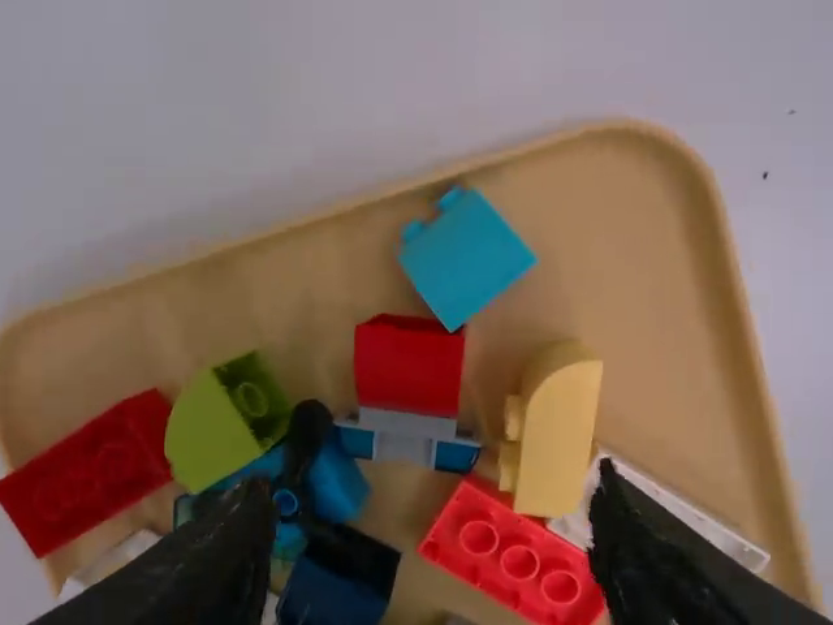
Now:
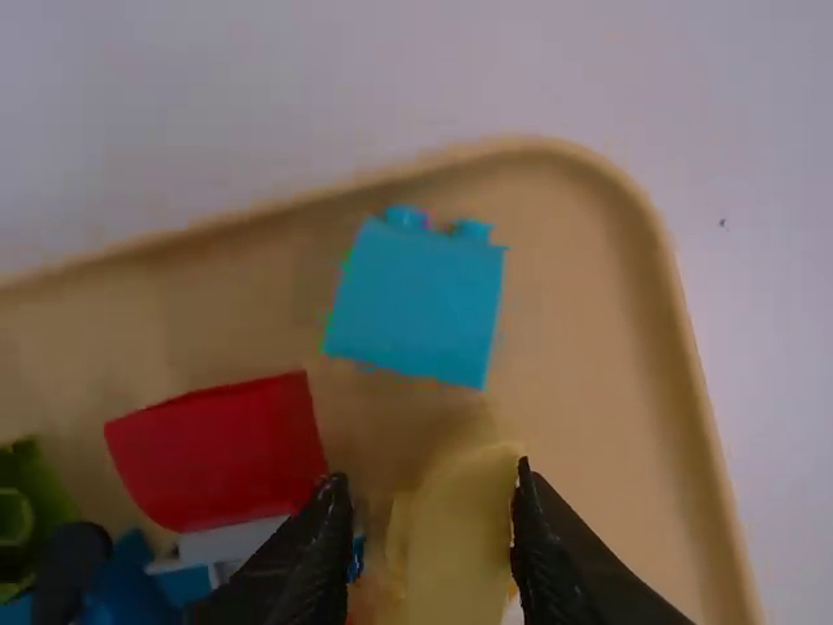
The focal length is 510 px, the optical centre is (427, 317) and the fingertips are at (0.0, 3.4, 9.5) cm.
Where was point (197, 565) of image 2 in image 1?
[368, 430]
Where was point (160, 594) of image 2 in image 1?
[341, 441]
